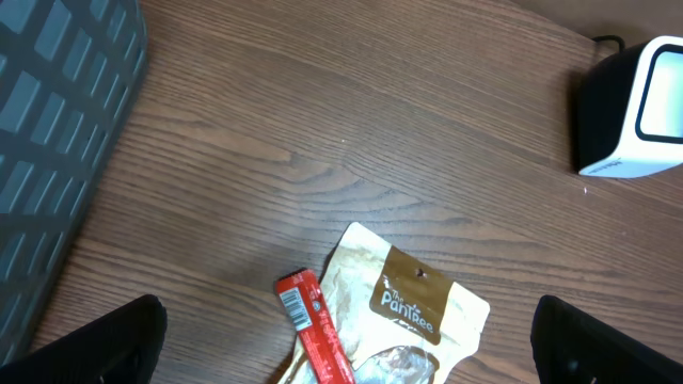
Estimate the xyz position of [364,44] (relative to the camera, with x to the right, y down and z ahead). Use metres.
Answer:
(0.021, -0.148, 0.344)

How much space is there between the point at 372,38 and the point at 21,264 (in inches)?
12.80

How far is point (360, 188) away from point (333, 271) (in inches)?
3.16

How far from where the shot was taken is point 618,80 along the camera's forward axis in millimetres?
322

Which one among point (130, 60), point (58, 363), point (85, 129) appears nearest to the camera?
point (58, 363)

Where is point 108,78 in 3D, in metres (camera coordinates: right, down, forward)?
(-0.147, -0.072, 0.215)

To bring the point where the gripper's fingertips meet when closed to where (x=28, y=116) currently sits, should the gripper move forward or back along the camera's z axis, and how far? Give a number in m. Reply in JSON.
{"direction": "forward", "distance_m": 0.060}

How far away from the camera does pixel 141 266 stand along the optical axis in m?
0.28

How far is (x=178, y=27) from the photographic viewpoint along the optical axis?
308 millimetres

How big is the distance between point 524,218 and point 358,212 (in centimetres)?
17.7

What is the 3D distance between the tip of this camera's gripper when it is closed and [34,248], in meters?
0.20

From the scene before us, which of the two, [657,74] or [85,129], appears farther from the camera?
[657,74]

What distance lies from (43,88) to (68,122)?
0.103 ft

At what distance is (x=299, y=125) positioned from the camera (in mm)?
319

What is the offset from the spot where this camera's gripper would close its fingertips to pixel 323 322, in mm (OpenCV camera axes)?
(-14, 71, 185)

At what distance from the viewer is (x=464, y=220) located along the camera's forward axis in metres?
0.34

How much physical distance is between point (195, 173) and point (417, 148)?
20.6cm

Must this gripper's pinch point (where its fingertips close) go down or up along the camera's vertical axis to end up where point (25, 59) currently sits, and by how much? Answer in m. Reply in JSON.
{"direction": "up", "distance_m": 0.089}

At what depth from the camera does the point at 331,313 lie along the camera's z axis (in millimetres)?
286

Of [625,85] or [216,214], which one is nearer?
[216,214]

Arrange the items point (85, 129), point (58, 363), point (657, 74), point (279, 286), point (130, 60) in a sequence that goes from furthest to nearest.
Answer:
point (657, 74) → point (279, 286) → point (130, 60) → point (85, 129) → point (58, 363)

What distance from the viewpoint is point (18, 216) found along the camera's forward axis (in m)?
0.17

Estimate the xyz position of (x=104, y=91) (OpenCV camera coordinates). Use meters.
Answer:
(-0.149, -0.064, 0.214)

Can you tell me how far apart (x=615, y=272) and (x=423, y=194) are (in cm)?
23.5

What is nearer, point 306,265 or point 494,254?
point 306,265

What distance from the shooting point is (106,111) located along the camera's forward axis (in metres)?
0.23

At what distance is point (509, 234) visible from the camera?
35.0 centimetres
